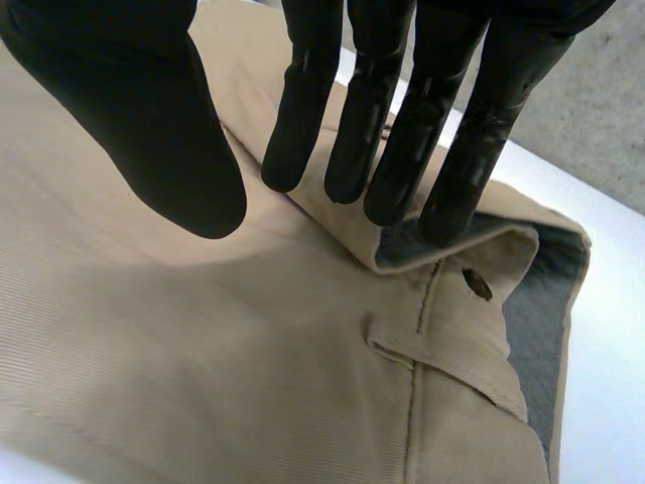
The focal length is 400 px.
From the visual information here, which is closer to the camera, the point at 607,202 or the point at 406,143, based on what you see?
the point at 406,143

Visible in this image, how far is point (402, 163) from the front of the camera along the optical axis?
132 mm

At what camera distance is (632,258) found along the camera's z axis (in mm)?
340

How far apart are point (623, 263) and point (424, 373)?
0.266m

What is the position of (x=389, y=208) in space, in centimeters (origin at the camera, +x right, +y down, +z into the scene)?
(2.4, -1.0, 13.5)

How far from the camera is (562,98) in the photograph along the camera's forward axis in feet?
1.683

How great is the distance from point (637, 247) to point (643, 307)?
0.131 metres

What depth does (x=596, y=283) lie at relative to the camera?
277mm

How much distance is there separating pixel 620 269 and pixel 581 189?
20.8cm

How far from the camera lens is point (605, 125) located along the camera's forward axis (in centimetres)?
48.7

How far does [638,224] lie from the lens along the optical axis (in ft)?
1.433

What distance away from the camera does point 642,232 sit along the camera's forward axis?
416mm

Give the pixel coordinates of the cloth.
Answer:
[253, 342]

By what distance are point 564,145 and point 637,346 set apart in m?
0.375

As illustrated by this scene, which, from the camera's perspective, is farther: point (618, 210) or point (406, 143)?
point (618, 210)

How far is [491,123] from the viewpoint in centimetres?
11.5

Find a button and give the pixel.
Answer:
(475, 283)

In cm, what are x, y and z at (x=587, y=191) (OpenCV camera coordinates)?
(33.0, -5.9, 48.4)
